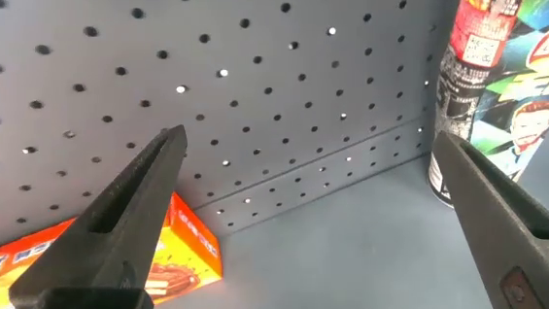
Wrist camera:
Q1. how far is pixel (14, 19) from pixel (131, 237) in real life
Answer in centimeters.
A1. approximately 13.5 centimeters

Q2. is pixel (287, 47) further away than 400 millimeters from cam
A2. no

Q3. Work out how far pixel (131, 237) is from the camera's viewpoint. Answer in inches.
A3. approximately 3.3 inches

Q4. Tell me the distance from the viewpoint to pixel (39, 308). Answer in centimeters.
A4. approximately 6.3 centimeters

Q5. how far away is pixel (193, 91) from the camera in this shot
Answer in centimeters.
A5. approximately 20.4 centimeters

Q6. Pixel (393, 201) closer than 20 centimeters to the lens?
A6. no

